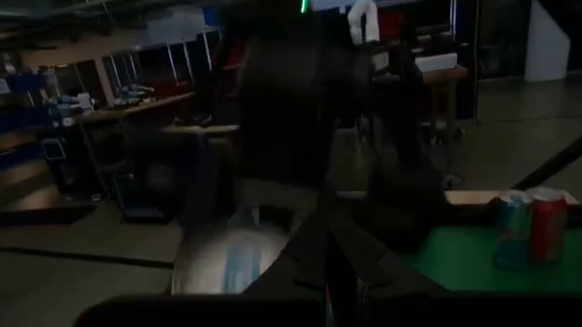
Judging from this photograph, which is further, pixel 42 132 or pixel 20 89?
pixel 20 89

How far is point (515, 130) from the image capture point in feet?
12.26

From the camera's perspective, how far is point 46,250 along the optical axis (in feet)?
8.81

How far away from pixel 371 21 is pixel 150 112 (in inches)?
96.34

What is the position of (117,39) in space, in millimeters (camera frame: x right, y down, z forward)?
(-2494, -1783, 4558)

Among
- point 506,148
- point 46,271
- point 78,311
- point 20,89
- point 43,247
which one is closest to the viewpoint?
point 78,311

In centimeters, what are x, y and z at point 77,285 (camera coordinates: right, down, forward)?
(-147.5, 84.4, 214.8)

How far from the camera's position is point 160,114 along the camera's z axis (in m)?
3.55

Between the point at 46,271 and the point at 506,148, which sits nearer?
the point at 46,271

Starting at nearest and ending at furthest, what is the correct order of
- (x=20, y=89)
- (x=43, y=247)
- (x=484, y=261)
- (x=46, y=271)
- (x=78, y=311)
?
(x=484, y=261), (x=78, y=311), (x=46, y=271), (x=43, y=247), (x=20, y=89)

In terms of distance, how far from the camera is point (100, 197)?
3.64 meters

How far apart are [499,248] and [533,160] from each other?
296.9 cm

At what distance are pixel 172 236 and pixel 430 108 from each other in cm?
280.2

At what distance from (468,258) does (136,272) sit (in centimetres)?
222.9

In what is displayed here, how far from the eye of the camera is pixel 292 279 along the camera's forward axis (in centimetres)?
6.1

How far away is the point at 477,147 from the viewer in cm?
337.1

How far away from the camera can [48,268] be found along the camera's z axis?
2.41 metres

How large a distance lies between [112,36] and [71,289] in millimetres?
3774

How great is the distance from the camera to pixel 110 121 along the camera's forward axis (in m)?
3.42

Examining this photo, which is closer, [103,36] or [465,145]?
[465,145]

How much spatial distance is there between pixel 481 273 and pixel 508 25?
5724mm

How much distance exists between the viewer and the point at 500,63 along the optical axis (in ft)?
16.54

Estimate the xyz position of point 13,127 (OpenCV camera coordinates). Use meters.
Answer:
(-3.542, -0.460, 4.010)
